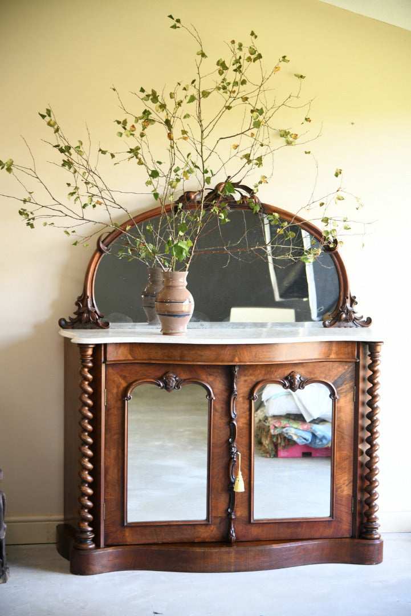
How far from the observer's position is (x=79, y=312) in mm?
2742

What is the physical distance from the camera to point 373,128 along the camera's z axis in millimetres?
2990

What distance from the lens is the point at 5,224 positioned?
2.75m

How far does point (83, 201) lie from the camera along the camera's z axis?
2797 mm

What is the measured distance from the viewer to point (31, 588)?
234cm

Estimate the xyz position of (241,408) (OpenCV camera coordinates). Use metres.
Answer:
(0.15, 0.42, 2.49)

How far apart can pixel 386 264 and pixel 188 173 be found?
3.68ft

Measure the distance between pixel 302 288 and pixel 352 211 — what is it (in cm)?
47

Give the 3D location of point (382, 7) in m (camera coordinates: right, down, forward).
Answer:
(0.85, -1.44, 2.82)

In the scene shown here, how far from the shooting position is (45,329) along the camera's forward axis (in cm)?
280

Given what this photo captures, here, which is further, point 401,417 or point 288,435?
point 401,417

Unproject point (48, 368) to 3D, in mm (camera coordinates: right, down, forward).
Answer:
(-750, 288, 2809)

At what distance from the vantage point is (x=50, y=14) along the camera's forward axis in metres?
2.75

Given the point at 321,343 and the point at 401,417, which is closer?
the point at 321,343

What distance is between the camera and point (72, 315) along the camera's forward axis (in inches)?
110

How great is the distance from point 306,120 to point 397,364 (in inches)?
51.6

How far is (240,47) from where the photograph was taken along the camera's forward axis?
106 inches

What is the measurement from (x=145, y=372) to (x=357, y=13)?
6.77 ft

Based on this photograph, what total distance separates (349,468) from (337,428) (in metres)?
0.19

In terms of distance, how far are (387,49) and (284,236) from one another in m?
1.11
